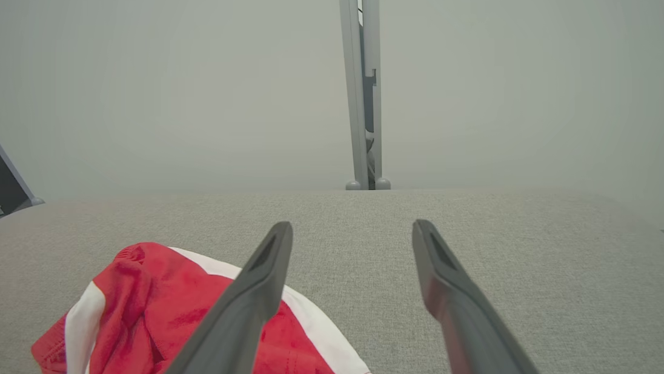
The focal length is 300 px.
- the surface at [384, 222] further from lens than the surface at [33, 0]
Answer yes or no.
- No
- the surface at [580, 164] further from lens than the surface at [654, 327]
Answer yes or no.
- Yes
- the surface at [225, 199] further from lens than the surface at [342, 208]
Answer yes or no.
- Yes
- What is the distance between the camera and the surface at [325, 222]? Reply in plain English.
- Relative to the camera, the surface at [325, 222] sits at a depth of 38.3 centimeters.
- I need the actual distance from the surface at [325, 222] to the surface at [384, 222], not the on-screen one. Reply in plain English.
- Going straight from the surface at [325, 222] to the surface at [384, 222] covers 7.5 centimeters.
